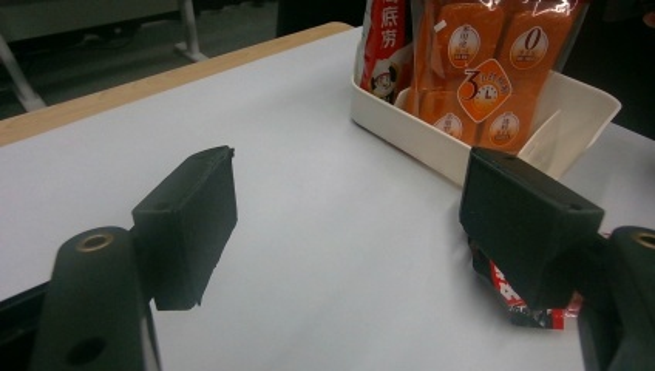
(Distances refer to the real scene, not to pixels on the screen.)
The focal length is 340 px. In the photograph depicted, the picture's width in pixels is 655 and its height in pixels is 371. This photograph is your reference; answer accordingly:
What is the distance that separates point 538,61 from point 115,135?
0.420 metres

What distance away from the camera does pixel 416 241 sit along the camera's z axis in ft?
0.935

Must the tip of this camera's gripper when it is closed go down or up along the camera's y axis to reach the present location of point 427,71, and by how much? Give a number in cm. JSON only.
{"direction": "up", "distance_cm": 10.3}

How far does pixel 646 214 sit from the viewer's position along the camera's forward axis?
349mm

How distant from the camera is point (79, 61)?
1.659 meters

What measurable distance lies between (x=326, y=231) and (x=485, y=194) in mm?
196

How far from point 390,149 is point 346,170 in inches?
2.57

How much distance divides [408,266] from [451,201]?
3.71 inches

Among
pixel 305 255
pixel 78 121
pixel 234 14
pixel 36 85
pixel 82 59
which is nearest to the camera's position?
pixel 305 255

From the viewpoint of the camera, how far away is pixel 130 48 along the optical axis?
1.803 m

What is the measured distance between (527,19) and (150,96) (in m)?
0.398

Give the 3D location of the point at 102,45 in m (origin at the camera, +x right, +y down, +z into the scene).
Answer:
(-1.212, -0.757, 1.793)

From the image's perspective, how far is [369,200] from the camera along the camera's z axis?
1.025 ft

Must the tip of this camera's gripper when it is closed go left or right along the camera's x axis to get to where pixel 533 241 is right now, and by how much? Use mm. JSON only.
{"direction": "right", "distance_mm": 44}

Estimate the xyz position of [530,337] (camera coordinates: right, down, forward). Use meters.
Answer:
(0.144, 0.107, 0.235)

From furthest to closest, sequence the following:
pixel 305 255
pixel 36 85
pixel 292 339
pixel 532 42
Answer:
1. pixel 36 85
2. pixel 532 42
3. pixel 305 255
4. pixel 292 339

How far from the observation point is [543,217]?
76mm

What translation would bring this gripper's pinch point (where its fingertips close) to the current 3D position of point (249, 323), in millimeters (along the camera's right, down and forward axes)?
(-56, 95, 111)

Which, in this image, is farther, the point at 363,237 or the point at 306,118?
the point at 306,118

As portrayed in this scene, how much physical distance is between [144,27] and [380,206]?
7.412ft

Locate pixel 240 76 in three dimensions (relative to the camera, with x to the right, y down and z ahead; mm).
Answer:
(-116, -145, 445)

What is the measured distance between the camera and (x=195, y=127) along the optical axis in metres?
0.357

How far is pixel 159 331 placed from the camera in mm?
208

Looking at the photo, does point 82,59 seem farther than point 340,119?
Yes

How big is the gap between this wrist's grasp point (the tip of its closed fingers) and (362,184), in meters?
0.221

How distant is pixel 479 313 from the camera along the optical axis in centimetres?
24.5

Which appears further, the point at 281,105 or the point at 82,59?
the point at 82,59
